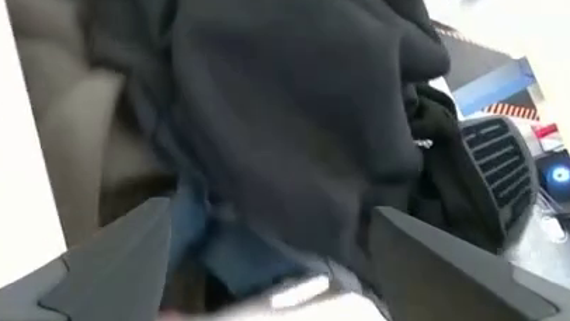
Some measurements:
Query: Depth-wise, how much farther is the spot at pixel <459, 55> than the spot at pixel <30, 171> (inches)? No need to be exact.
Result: That's about 87 inches.
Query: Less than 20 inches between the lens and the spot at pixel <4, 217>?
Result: Yes.
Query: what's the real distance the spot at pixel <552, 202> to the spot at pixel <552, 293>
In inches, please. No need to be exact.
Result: Roughly 111 inches.
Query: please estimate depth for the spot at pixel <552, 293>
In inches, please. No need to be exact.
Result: I'd say 3 inches.
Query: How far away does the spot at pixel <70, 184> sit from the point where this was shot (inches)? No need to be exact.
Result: The spot at pixel <70, 184> sits about 14 inches away.
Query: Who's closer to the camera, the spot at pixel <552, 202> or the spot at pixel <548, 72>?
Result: The spot at pixel <548, 72>, it seems.
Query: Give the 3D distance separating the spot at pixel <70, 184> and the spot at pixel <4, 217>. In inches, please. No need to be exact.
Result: Around 2 inches, point to point.
